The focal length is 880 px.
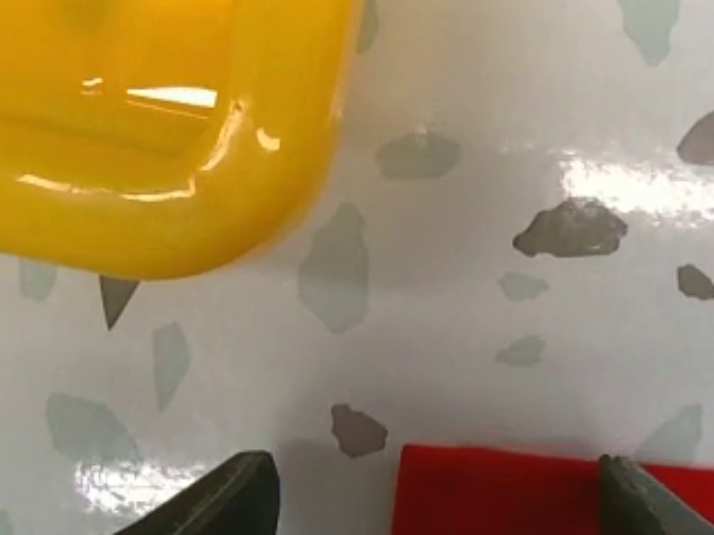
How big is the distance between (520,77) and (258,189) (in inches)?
2.82

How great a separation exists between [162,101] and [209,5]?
18 millimetres

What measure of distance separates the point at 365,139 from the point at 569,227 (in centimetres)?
3.8

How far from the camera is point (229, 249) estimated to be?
95 mm

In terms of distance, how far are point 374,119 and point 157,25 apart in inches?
1.55

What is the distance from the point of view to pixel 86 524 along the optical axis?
0.164 m

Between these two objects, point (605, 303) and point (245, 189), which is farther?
point (605, 303)

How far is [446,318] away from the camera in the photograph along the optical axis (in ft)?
0.501

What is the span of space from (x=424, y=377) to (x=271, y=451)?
0.031 metres

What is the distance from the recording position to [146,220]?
0.309ft

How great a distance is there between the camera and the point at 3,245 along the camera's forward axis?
0.097 meters

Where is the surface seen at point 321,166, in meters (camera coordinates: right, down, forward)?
(-0.004, -0.011, 0.096)

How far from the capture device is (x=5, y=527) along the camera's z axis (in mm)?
166

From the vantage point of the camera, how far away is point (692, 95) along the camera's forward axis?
0.475ft

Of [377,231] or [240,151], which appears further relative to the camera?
[377,231]

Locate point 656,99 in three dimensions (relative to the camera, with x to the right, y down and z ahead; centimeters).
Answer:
(5.1, -2.9, 14.6)

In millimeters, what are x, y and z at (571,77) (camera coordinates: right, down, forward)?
(37, -32, 148)

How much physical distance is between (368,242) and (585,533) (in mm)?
65

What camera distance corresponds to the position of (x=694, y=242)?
14.6 cm

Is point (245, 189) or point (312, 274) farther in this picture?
point (312, 274)

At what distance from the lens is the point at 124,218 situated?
0.094m
